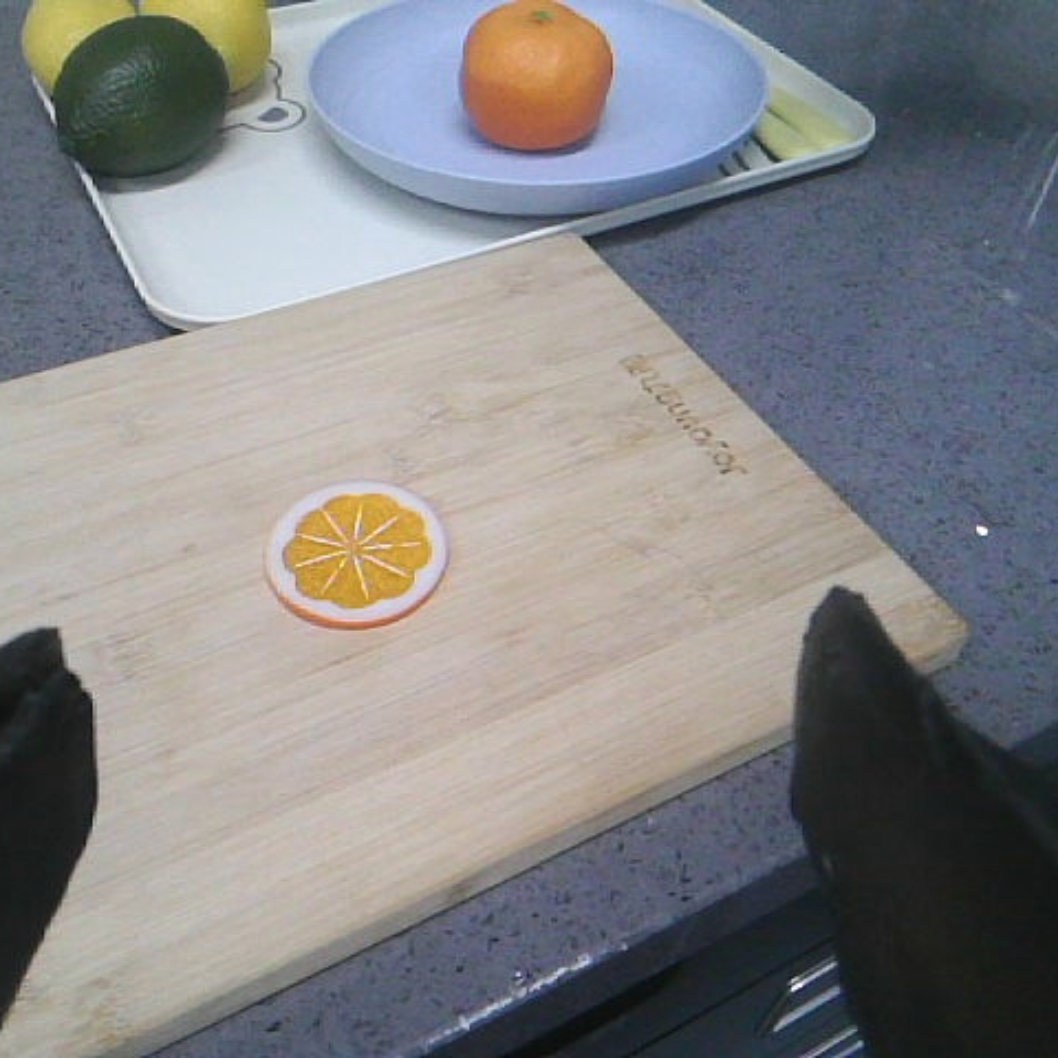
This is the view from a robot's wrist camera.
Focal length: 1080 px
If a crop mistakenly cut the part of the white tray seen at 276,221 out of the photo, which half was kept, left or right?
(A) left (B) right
B
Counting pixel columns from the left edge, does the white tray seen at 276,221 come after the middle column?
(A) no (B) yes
A
